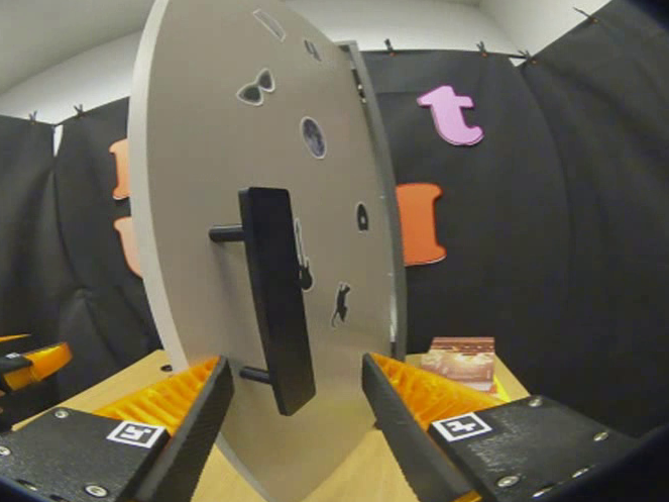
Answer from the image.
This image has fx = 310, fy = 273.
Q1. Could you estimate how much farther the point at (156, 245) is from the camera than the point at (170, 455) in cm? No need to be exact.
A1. 6

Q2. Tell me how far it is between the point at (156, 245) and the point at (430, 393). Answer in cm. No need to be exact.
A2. 13

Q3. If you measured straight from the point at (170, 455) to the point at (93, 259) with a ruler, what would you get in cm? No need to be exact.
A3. 108

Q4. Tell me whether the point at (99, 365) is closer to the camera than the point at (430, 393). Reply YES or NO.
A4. NO

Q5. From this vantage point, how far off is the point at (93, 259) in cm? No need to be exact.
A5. 81

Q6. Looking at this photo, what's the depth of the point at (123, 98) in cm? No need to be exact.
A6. 77

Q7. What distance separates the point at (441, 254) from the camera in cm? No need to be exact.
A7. 91

